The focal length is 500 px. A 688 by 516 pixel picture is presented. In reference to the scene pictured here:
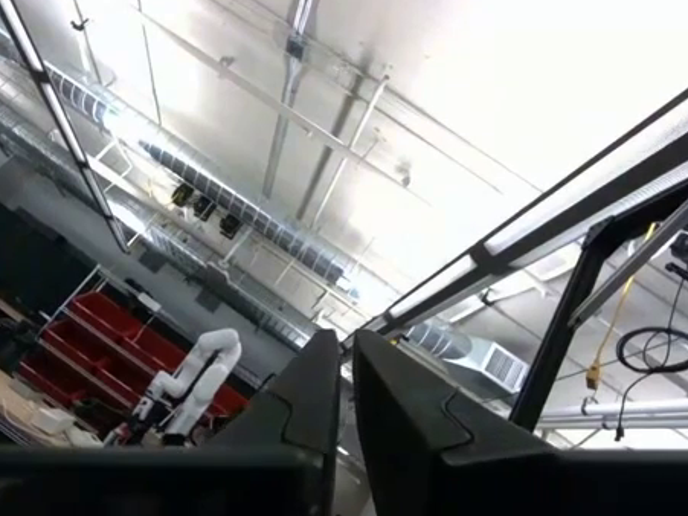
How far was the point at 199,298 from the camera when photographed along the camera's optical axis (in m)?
4.817

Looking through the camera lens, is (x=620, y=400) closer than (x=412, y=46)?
No

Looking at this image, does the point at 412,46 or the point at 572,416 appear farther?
the point at 572,416

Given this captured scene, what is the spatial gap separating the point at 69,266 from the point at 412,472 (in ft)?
16.344

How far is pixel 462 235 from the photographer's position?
10.512 ft

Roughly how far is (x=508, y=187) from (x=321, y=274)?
1.904 m

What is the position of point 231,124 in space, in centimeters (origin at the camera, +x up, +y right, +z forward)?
(96.8, -82.3, 354.6)

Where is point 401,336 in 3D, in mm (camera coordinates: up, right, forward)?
(-643, 464, 4076)

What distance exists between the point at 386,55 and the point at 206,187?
83.81 inches

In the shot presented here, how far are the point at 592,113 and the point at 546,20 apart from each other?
0.453m

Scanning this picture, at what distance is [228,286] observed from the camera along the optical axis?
4.722 metres

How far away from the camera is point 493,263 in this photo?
2.187 meters

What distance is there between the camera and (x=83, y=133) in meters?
4.322

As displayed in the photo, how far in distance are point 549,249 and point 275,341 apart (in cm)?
346.0

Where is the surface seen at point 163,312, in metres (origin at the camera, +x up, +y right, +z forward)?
(-0.511, -1.702, 4.528)

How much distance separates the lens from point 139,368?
366.6 cm

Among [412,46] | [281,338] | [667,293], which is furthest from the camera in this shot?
[281,338]

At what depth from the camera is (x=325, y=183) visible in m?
3.534

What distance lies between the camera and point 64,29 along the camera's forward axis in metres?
3.525

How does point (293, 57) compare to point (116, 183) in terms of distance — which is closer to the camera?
point (293, 57)

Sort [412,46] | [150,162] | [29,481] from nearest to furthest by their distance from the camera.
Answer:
[29,481]
[412,46]
[150,162]

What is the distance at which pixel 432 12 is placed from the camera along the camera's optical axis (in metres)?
2.194

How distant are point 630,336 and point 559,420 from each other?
124.1 cm
